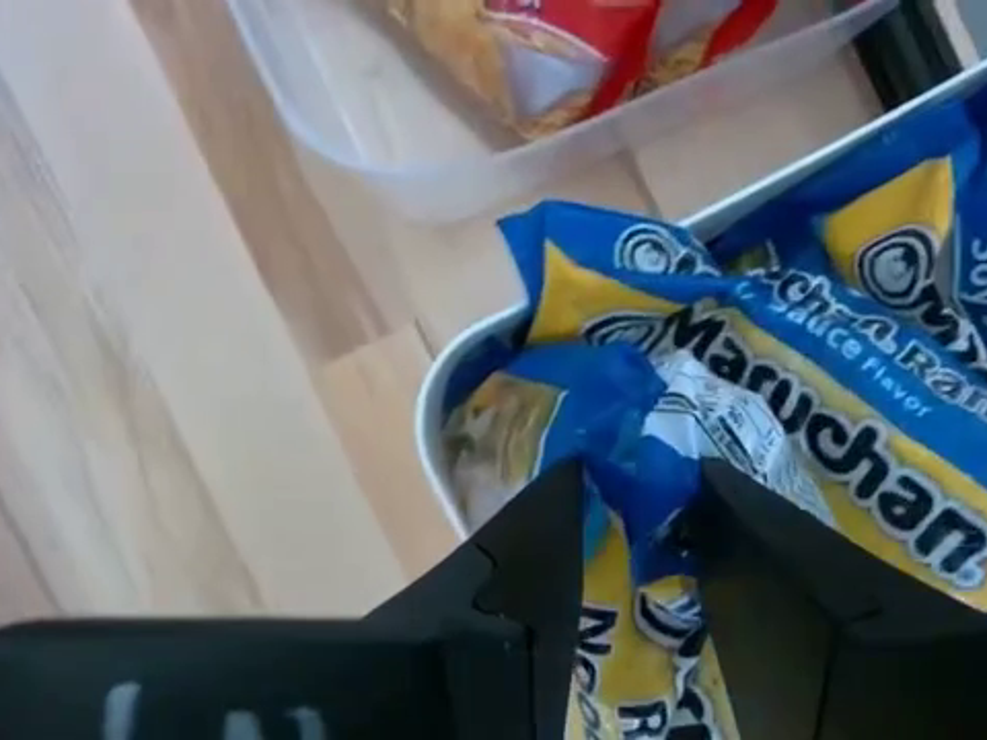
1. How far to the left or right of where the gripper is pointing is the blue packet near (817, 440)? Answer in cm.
right 3.8
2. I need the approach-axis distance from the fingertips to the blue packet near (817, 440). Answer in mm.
22
